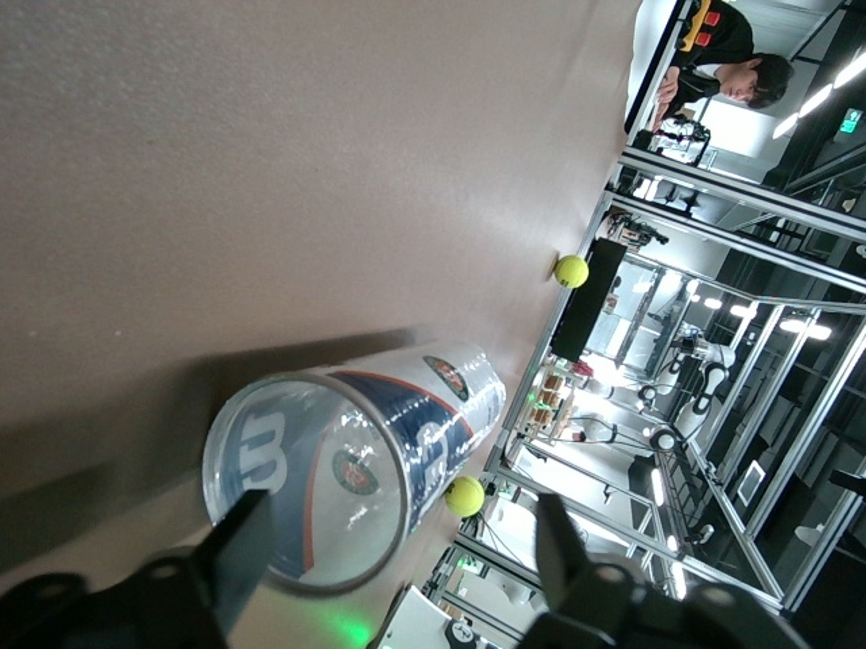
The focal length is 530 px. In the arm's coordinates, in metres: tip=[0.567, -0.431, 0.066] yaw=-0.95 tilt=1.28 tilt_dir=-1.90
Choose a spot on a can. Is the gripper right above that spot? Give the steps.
Can: pixel (356, 445)
Going straight down, the gripper lands at: (248, 444)
Offset right in the image ≈ 0.021 m
Offset up in the image ≈ -0.016 m
Image right, in the arm's axes = (cos(yaw), sin(yaw)) = (cos(-0.95), sin(-0.95)) = (0.582, -0.813)
Image up, in the arm's axes = (-sin(yaw), cos(yaw)) = (0.813, 0.582)
Move = offset right × image right + offset up × image up = 0.021 × (0.582, -0.813) + (-0.016) × (0.813, 0.582) = (-0.001, -0.026) m
New position = tip + move = (0.567, -0.431) + (-0.001, -0.026) = (0.566, -0.457) m
Distance to move = √((-0.001)² + (-0.026)²) = 0.026 m
Lined up (within 0.02 m)? 0.026 ≥ 0.02, so no
